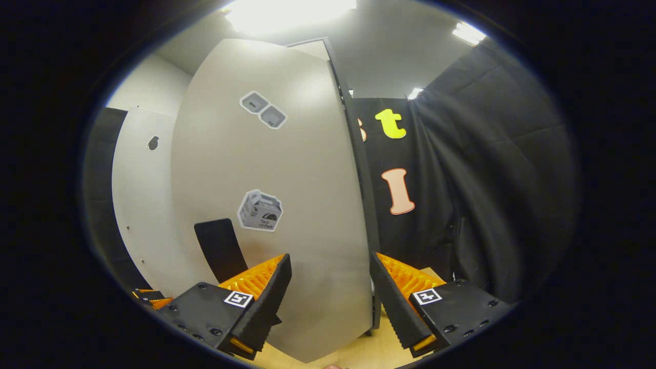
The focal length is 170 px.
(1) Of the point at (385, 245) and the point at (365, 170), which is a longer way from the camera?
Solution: point at (385, 245)
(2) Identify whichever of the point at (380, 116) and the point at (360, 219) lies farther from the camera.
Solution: point at (380, 116)
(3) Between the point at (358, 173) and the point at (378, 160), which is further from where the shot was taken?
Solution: point at (378, 160)
